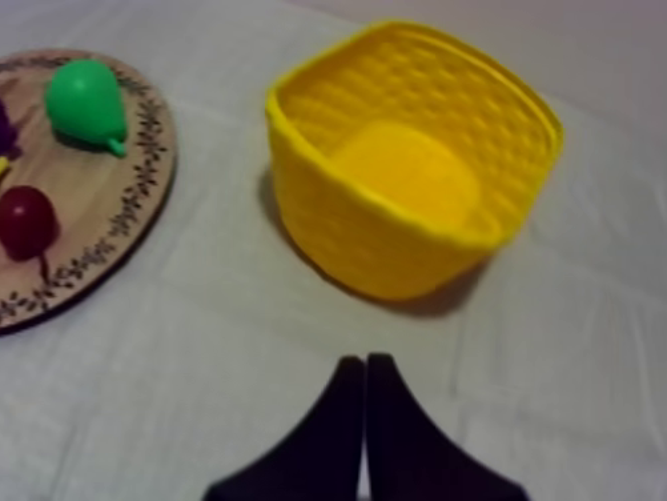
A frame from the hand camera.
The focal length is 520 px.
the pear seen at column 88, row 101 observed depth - 357 mm
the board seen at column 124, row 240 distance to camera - 337 mm
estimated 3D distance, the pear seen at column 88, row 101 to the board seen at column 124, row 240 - 118 mm
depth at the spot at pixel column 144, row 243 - 356 mm
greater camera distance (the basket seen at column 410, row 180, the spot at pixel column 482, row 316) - the basket seen at column 410, row 180
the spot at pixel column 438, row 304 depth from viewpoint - 381 mm
